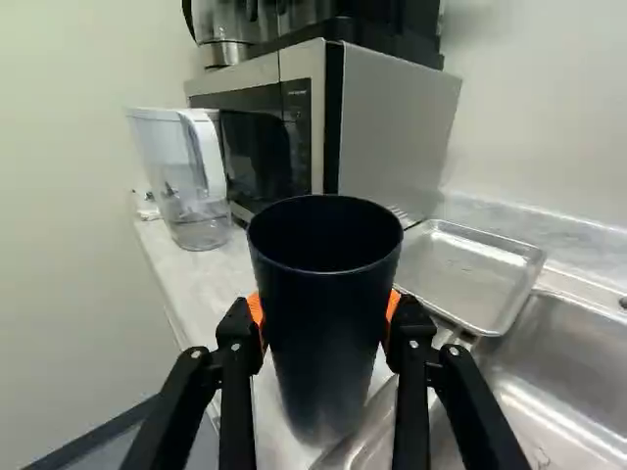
**how far away is the worktop @ 195,278 from the camera in this shot**
Relative to the camera, the worktop @ 195,278 sits at a depth of 42.6 centimeters.

**Compute the depth of the microwave @ 398,121 in camera coordinates.**
The camera sees the microwave @ 398,121 at a depth of 36.7 centimeters.

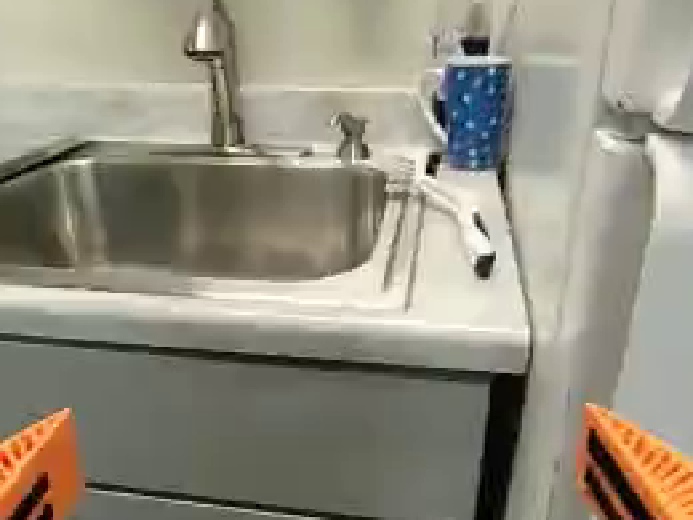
**how far away is the steel sink @ 163,220 from the camera in this shot**
Relative to the camera, the steel sink @ 163,220 sits at a depth of 99.6 centimeters.

**Compute the depth of the blue patterned cup @ 473,110 in camera coordinates.**
The camera sees the blue patterned cup @ 473,110 at a depth of 83.6 centimeters.

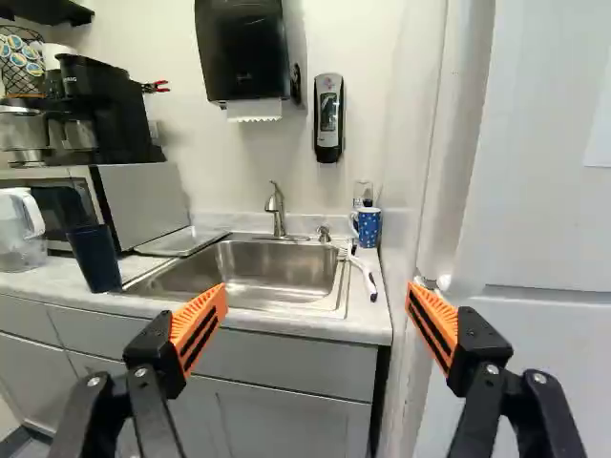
**how far away is the microwave @ 142,205 from the camera in this shot**
Relative to the camera, the microwave @ 142,205 sits at a depth of 87.4 centimeters.

**Compute the depth of the towel dispenser @ 244,53 in camera coordinates.**
The camera sees the towel dispenser @ 244,53 at a depth of 68.9 centimeters.

